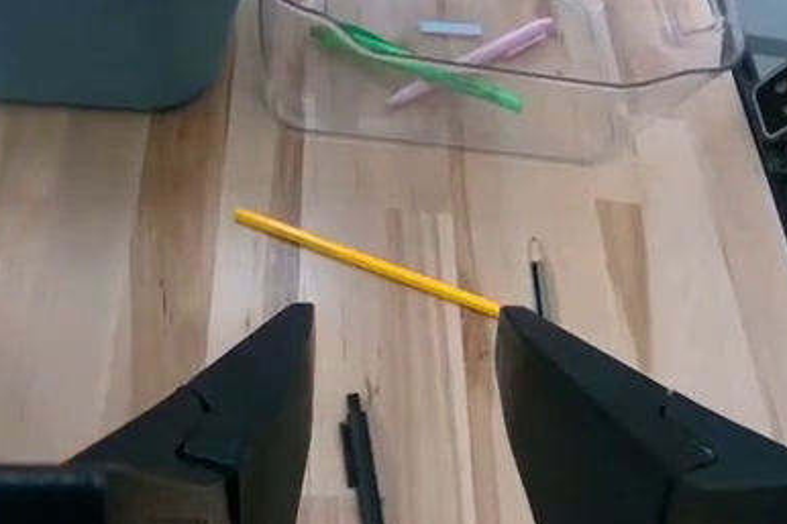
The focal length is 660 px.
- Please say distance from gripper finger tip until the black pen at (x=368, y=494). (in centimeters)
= 22.2
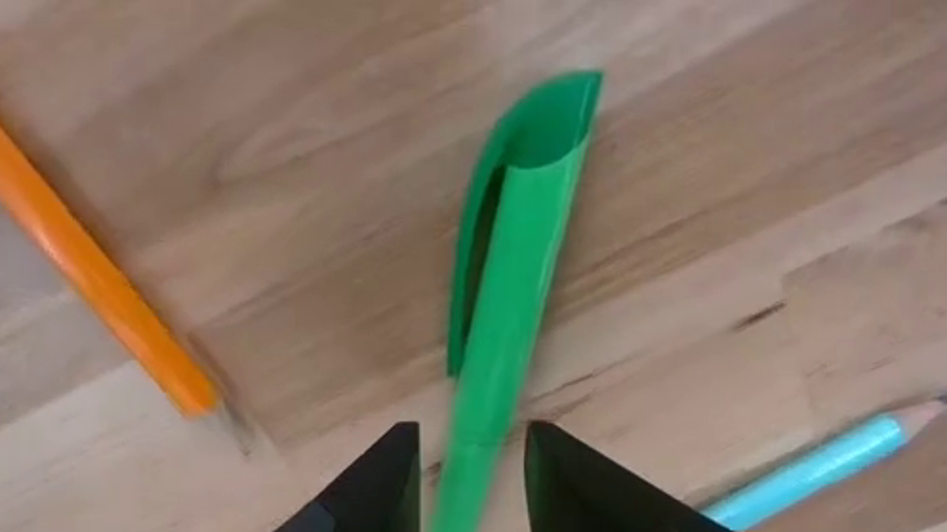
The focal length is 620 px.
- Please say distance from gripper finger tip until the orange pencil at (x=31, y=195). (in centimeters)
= 8.3
